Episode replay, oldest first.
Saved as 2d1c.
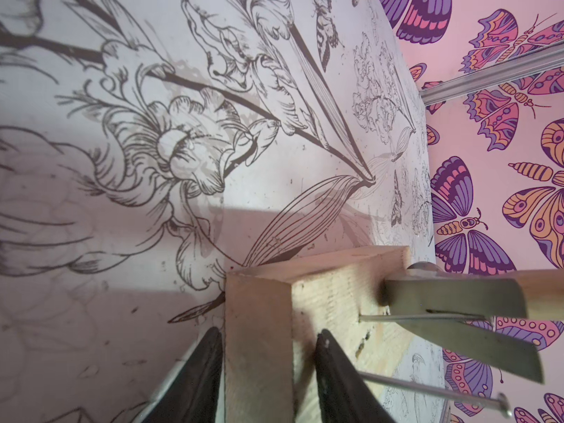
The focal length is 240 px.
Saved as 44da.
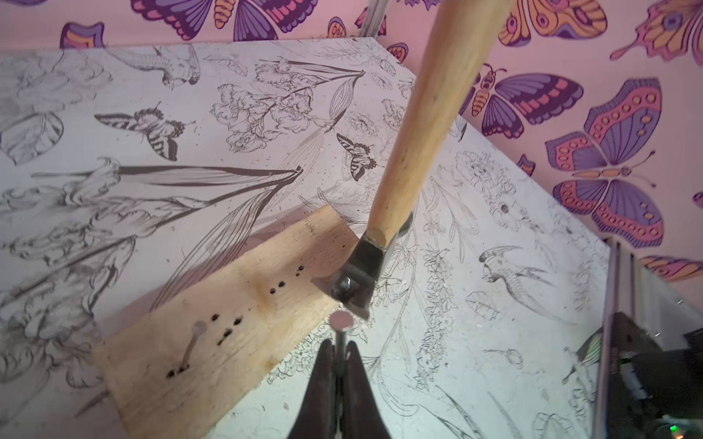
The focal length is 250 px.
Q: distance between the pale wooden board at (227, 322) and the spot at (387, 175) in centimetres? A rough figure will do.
I get 15 centimeters.

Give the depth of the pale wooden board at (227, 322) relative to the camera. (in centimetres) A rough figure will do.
About 18 centimeters from the camera.

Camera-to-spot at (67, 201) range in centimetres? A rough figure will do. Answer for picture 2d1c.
Somewhere near 7 centimeters.

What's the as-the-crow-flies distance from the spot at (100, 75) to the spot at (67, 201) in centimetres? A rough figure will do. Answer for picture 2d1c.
It's about 4 centimeters.

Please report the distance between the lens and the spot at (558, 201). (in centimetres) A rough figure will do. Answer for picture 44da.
56 centimeters from the camera.

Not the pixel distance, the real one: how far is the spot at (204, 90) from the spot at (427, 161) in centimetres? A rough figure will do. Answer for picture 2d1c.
roughly 70 centimeters

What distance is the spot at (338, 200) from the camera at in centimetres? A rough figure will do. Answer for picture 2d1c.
Maybe 22 centimeters.

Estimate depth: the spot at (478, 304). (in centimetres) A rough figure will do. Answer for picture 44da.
Maybe 31 centimeters.

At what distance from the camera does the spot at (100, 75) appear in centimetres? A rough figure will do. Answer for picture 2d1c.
About 8 centimeters.

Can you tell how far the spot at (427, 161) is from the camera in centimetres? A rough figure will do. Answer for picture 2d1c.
66 centimeters or so.

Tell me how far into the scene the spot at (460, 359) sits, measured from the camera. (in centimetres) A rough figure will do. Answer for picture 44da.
Approximately 26 centimeters.

